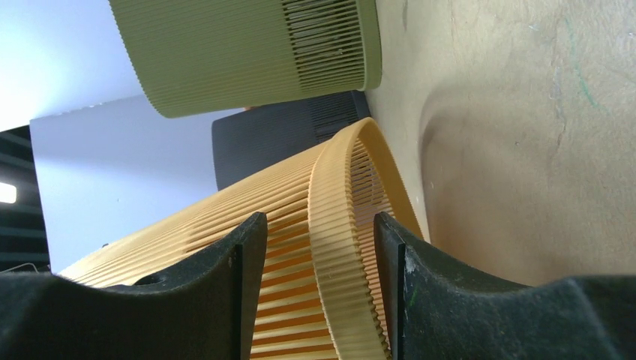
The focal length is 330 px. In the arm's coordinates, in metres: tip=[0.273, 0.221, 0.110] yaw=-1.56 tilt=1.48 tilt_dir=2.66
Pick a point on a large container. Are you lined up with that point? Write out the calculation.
Large container: at (321, 193)
Spot straight below the gripper: (320, 218)
Gap right in the image ≈ -0.014 m
Gap up in the image ≈ 0.001 m
Image right, in the arm's axes = (cos(yaw), sin(yaw)) = (cos(-1.56), sin(-1.56)) = (0.011, -1.000)
Image up, in the arm's axes = (-sin(yaw), cos(yaw)) = (1.000, 0.011)
Move = gap right * image right + gap up * image up = -0.014 * (0.011, -1.000) + 0.001 * (1.000, 0.011) = (0.001, 0.014) m
Goal = tip + move = (0.273, 0.221) + (0.001, 0.014) = (0.274, 0.235) m
Length of the move = sqrt(0.001^2 + 0.014^2) = 0.014 m
Lined up (within 0.02 m)? 0.014 < 0.02, so yes
